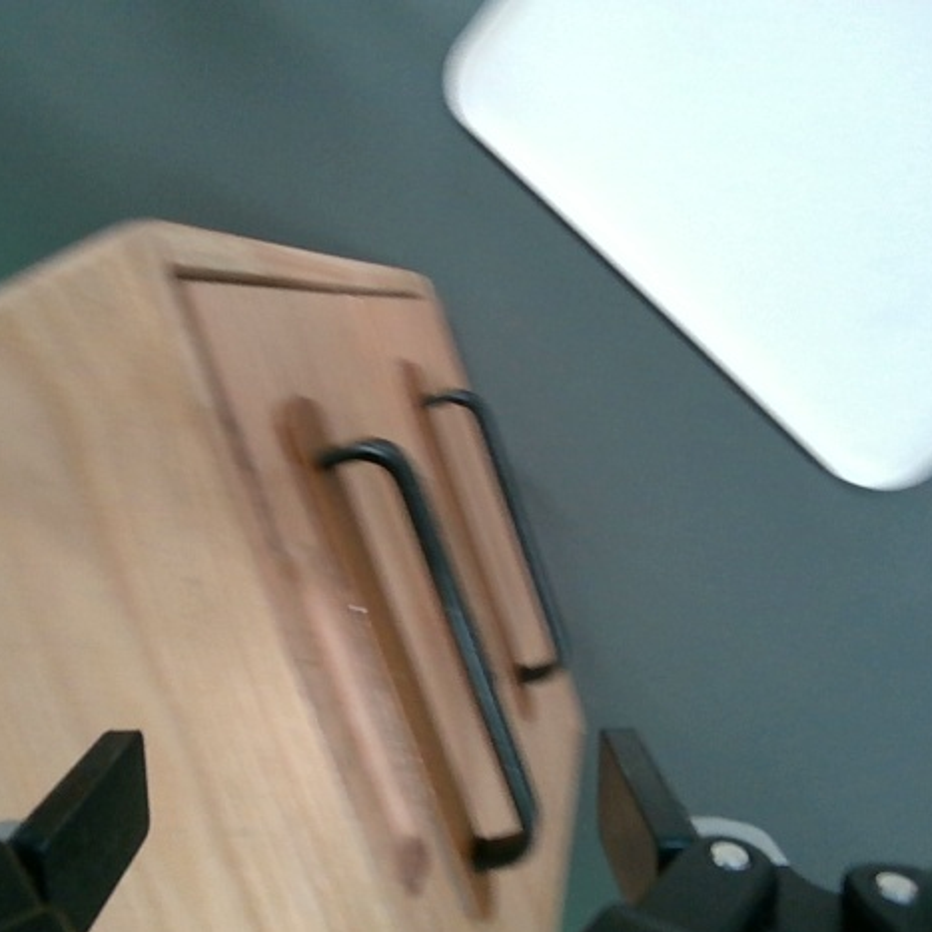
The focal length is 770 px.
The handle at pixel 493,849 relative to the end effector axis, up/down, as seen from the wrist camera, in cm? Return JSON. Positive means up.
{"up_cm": -10.2}
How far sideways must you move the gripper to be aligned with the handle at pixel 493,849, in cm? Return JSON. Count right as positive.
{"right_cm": 4.0}
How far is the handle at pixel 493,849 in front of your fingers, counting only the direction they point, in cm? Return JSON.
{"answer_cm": 12.1}
